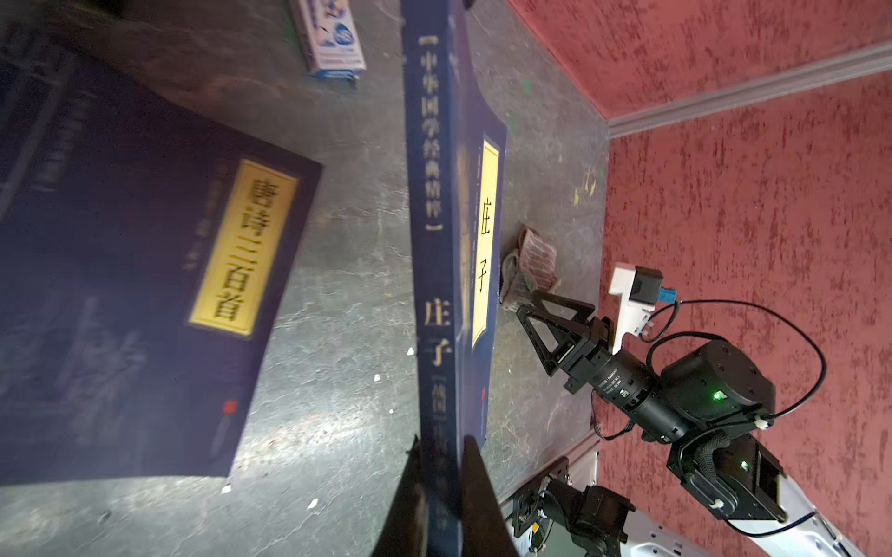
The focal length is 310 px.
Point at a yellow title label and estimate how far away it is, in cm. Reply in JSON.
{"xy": [237, 273], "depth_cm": 18.2}
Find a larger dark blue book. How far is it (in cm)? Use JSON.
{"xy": [153, 210], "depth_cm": 16.5}
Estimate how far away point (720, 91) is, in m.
0.674
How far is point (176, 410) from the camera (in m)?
0.175
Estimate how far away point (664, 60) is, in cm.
59.5
